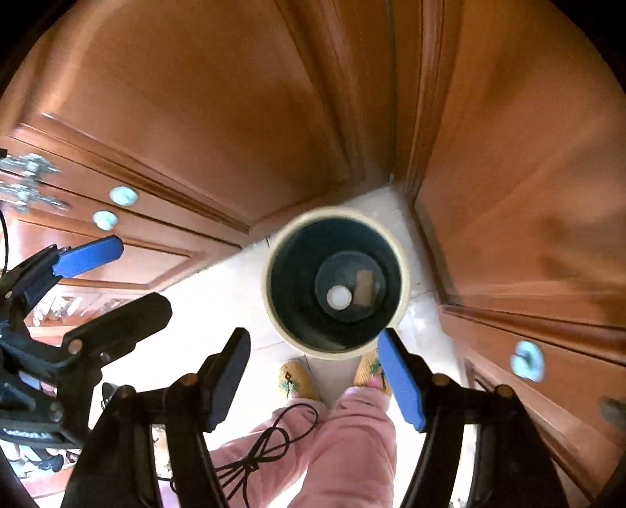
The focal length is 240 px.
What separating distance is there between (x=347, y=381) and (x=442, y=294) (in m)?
0.328

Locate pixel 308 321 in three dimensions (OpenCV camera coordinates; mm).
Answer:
(-10, 111, 481)

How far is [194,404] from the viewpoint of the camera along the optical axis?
2.51 inches

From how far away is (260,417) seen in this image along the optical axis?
23.79 inches

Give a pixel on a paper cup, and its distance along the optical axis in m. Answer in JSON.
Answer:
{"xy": [339, 297], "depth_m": 0.530}

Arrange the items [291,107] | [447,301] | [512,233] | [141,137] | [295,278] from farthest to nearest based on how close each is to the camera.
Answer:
[295,278], [447,301], [291,107], [141,137], [512,233]

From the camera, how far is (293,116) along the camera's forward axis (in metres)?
0.227

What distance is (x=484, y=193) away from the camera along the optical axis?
0.507 ft

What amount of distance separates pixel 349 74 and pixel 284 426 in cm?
59.2

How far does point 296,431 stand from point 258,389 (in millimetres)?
231

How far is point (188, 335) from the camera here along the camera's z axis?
0.695 meters

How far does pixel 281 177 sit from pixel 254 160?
7.1cm

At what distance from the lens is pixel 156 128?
16.5 centimetres

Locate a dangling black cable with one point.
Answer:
[270,442]

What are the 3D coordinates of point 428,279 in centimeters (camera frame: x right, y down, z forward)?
(26.0, 2.6, 49.8)

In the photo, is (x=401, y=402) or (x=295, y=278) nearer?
(x=401, y=402)

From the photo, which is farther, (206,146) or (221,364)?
(206,146)

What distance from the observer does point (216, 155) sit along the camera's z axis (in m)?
0.246

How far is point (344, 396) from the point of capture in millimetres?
494
